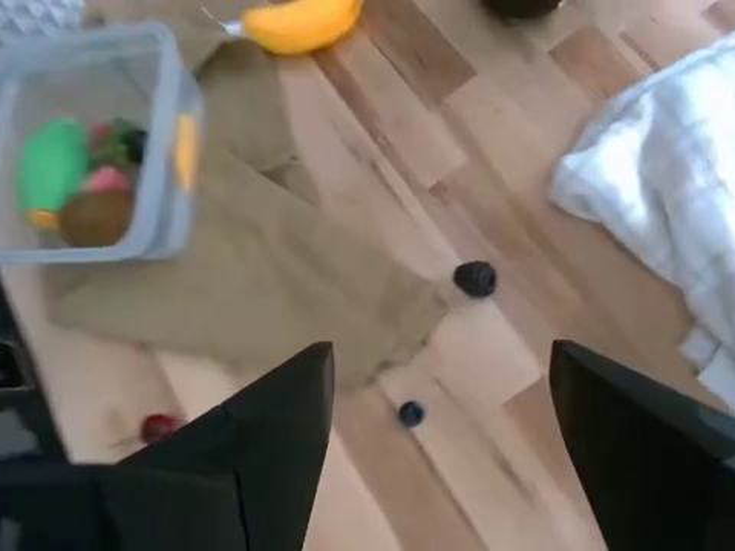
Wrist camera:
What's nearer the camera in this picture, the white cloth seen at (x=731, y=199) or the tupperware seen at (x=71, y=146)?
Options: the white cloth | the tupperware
the white cloth
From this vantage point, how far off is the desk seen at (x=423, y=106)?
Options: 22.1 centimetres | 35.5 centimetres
35.5 centimetres
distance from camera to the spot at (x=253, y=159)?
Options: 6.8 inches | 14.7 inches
14.7 inches
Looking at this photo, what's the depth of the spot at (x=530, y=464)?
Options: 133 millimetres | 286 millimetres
286 millimetres
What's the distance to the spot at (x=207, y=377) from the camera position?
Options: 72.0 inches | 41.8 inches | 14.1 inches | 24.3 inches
14.1 inches
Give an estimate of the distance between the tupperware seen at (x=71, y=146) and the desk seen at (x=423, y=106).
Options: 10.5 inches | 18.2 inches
10.5 inches
